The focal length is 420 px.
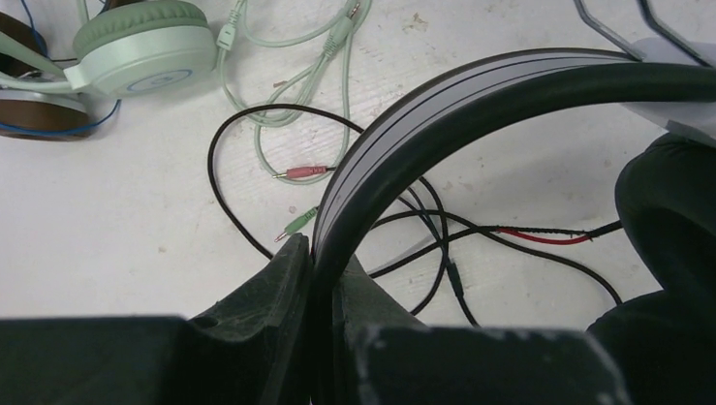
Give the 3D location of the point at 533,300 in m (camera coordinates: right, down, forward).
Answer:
(0.147, 0.083, 0.360)

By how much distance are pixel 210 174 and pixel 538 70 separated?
328 mm

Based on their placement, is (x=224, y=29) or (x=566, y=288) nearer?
(x=224, y=29)

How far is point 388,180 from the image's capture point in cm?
9.4

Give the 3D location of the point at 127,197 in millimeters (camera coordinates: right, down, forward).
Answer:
(-223, -5, 392)

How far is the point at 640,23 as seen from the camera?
1.056 feet

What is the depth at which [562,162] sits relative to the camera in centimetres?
34.2

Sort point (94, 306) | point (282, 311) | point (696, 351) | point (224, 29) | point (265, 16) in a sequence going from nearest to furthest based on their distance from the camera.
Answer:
point (282, 311) < point (696, 351) < point (224, 29) < point (265, 16) < point (94, 306)

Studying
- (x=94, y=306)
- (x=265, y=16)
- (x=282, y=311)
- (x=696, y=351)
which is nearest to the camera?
(x=282, y=311)

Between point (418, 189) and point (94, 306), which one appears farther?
point (94, 306)

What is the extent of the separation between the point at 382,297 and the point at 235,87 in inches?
12.65

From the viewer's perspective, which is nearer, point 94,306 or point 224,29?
point 224,29

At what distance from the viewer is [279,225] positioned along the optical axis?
1.238ft

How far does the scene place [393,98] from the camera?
0.35 meters

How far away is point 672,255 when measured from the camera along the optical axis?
0.14m

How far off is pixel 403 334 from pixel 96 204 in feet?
1.47

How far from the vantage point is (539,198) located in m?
0.35

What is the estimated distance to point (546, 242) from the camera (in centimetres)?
35.2

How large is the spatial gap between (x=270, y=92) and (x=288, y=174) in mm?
73

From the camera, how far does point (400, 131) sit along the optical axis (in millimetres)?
106

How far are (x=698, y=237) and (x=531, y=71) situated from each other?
0.08 metres

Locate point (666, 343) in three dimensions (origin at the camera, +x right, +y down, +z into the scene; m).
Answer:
(0.119, 0.054, 0.167)

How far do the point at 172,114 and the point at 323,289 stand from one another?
33.6 cm
